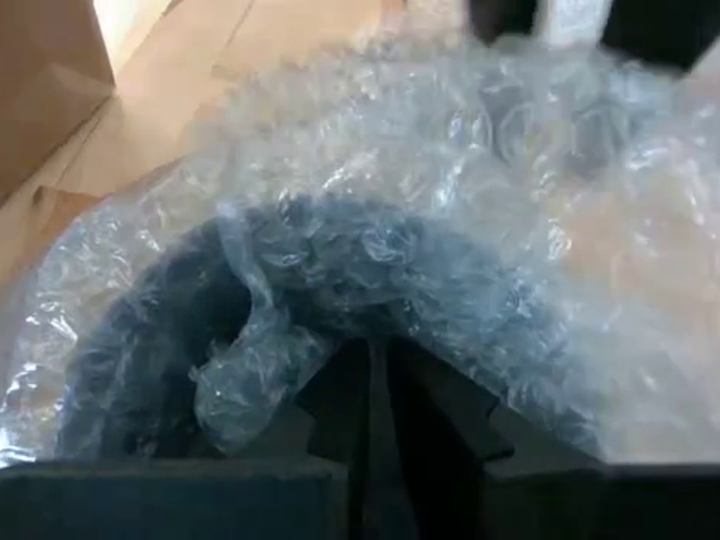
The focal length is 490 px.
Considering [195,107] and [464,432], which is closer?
[464,432]

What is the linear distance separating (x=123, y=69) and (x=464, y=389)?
27.6 centimetres

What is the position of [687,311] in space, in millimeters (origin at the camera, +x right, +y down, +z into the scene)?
(107, 13, 162)

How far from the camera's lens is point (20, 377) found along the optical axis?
95 millimetres

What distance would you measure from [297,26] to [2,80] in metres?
0.190

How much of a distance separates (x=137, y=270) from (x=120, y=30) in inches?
9.94

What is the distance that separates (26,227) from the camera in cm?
20.2

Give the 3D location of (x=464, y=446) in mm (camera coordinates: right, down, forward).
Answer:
(13, 23, 63)

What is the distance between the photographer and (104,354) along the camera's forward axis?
97mm

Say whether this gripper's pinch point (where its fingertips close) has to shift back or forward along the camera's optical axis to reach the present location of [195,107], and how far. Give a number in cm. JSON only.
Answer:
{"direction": "forward", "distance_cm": 15.1}

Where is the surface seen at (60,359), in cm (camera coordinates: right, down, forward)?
(-6.1, 1.8, 9.6)

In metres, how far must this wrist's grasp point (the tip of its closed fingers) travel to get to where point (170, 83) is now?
0.231

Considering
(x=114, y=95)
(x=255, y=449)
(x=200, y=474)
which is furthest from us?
(x=114, y=95)

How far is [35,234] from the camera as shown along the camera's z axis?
20.1cm

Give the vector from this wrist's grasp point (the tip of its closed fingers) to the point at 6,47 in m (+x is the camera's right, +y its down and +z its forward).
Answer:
(-0.141, -0.106, 0.070)

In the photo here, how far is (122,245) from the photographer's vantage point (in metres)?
0.106

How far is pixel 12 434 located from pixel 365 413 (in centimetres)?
7.2

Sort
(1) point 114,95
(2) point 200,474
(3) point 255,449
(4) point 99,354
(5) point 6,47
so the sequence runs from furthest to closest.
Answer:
(1) point 114,95 → (5) point 6,47 → (4) point 99,354 → (3) point 255,449 → (2) point 200,474

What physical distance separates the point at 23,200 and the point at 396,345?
19.8 centimetres

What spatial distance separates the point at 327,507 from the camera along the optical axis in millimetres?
35

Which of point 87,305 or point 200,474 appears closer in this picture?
point 200,474

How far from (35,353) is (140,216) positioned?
3.6 cm

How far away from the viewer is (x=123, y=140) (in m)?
0.239

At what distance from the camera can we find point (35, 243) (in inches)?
7.84

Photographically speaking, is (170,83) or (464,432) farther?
(170,83)

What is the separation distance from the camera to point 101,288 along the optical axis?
10.2cm
